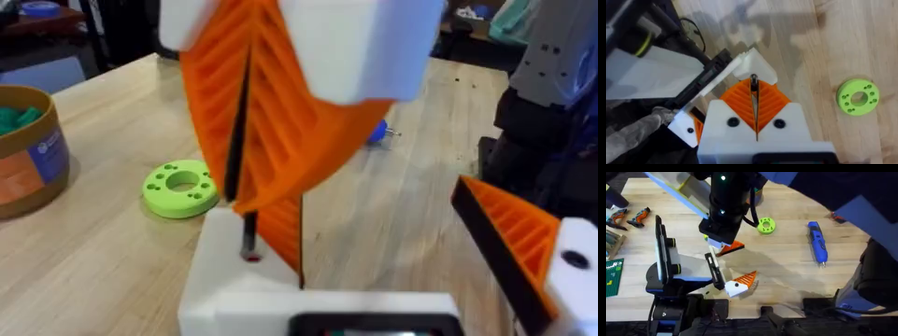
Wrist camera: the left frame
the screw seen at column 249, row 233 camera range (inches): 5.7
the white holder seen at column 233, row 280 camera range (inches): 4.7
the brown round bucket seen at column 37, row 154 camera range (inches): 13.6
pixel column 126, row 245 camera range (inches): 13.6
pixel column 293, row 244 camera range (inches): 5.6
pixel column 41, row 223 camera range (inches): 14.2
